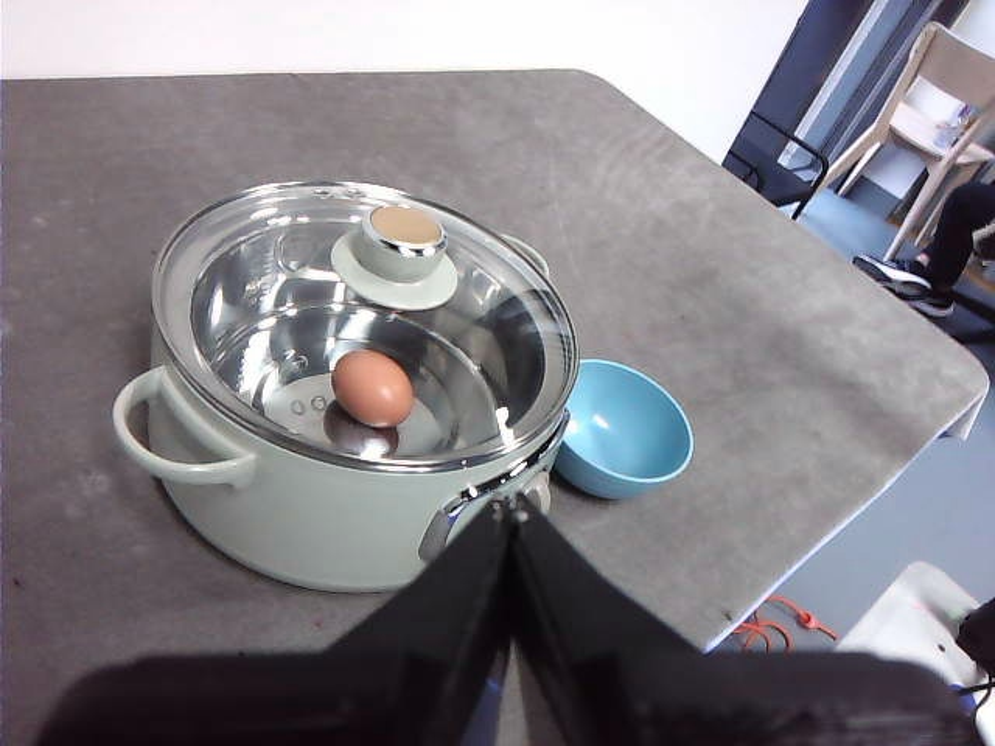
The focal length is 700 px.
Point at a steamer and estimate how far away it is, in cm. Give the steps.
Location: (296, 518)
Endpoints: (155, 331), (558, 449)
Apparent size = √((558 − 155)² + (449 − 331)²) = 420 px
True size ≈ 21.6 cm
Depth = focal length × true size ÷ apparent size = 700 × 21.6 ÷ 420 = 36.0 cm
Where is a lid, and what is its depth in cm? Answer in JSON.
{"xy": [513, 334], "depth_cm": 47.2}
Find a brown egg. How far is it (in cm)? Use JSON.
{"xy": [372, 389], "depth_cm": 43.2}
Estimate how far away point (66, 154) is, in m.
0.63
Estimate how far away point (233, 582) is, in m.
0.41
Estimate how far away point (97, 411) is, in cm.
46.1
